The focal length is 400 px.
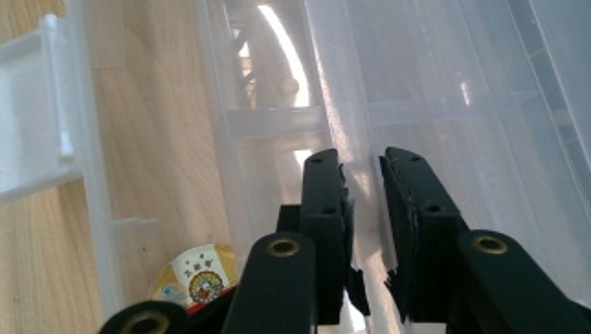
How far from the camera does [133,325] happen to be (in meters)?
0.061

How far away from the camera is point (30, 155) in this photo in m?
0.175

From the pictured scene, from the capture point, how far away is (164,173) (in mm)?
262

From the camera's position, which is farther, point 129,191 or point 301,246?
point 129,191

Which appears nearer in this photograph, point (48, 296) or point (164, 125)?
point (48, 296)

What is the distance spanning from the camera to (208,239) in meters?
0.258

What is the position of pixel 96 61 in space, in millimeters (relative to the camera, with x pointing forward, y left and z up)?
(269, 130, 69)

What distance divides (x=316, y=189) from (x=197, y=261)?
156mm

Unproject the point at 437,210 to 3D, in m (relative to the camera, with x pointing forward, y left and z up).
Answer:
(0.079, -0.029, -0.009)

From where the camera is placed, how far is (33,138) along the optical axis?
17.6 cm

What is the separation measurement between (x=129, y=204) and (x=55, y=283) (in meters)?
0.055

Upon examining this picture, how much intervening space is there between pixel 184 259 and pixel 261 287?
0.566 feet

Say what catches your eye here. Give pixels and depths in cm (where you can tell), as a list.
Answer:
- lift-out tray (452, 72)
- round tin (197, 285): 22.2 cm

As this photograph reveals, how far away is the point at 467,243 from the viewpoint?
0.070 meters

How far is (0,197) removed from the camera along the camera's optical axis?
0.176m

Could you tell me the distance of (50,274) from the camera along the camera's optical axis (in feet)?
0.744
